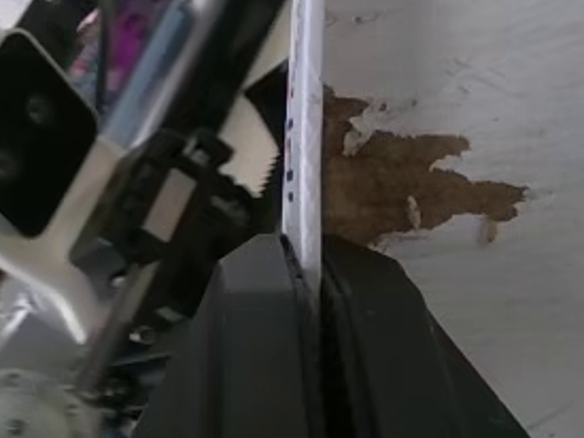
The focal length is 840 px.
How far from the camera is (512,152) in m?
0.111

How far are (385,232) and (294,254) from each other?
0.022 m

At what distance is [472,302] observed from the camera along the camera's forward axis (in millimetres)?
110

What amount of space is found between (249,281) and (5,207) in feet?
0.480

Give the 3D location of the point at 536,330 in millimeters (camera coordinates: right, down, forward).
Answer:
(31, 14, 111)

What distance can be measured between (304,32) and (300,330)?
42 mm

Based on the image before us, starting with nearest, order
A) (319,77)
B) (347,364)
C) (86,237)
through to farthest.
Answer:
(347,364)
(319,77)
(86,237)

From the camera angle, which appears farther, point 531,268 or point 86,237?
point 86,237

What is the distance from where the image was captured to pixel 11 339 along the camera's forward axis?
27.5 cm

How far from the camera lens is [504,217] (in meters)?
0.110

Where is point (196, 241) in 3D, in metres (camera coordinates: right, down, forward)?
(-0.027, 0.006, 0.232)

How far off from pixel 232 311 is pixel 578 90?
0.205 ft

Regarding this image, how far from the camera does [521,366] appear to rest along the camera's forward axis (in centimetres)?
11.1

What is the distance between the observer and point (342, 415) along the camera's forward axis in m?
0.070

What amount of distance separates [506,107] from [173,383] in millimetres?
63

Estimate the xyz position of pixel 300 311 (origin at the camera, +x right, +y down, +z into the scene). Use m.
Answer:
(0.001, 0.008, 0.078)

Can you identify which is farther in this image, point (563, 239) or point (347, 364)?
point (563, 239)

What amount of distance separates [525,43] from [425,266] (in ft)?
0.108

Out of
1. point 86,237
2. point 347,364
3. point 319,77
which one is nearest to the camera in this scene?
point 347,364

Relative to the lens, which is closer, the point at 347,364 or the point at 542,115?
the point at 347,364

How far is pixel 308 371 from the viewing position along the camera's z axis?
2.82 inches

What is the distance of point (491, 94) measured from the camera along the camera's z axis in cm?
11.2

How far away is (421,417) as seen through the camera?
0.067 meters
